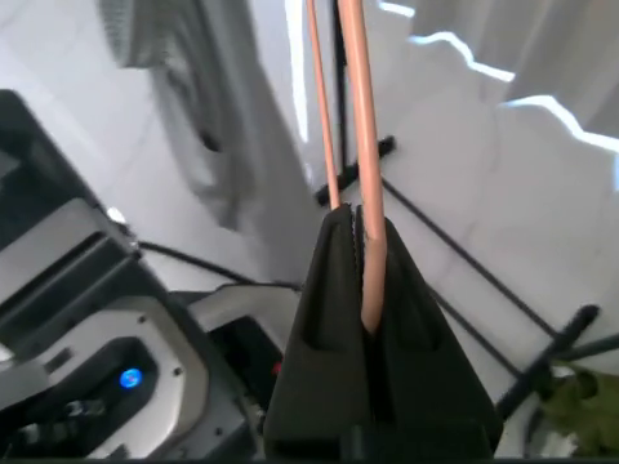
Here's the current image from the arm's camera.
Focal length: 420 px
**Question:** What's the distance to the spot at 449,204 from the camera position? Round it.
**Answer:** The camera is 121 cm from the spot at 449,204.

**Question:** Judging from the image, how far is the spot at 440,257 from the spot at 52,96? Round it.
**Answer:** I get 145 cm.

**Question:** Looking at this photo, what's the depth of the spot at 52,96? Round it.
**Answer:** Its depth is about 150 cm.

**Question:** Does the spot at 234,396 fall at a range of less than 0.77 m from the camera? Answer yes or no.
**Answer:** Yes

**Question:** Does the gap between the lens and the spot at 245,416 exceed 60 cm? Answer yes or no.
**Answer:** No

